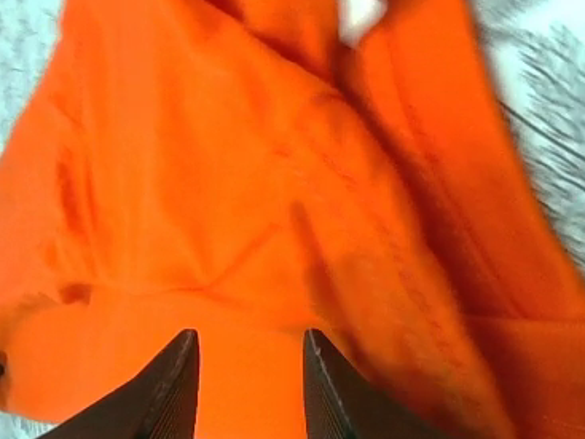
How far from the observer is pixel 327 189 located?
143 millimetres

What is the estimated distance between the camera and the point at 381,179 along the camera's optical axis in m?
0.133

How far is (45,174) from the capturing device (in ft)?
1.180

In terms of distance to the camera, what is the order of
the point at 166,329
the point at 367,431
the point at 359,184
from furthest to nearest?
the point at 166,329 > the point at 359,184 > the point at 367,431

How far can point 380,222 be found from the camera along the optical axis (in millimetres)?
133

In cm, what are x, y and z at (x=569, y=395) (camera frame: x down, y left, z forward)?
(3.1, -4.8, 11.0)

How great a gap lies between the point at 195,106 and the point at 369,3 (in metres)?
0.072

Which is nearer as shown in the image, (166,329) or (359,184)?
(359,184)

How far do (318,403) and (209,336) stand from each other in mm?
102

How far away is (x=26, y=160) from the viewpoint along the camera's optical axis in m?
0.396

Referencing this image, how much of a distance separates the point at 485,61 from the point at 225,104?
0.238ft

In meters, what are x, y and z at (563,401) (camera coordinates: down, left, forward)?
(0.032, -0.048, 0.111)

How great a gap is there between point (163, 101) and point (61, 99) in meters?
0.142

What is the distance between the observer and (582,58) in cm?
10.7

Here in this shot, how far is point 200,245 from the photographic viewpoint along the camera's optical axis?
0.650 ft

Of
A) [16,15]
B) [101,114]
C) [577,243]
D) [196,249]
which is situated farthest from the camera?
[16,15]

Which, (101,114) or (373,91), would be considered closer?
(373,91)

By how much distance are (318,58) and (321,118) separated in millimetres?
16

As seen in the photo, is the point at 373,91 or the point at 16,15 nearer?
the point at 373,91

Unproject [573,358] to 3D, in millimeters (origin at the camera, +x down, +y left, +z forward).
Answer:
(24, -49, 110)

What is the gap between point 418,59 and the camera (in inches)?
5.19

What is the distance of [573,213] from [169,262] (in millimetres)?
137

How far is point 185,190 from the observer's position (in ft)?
0.651
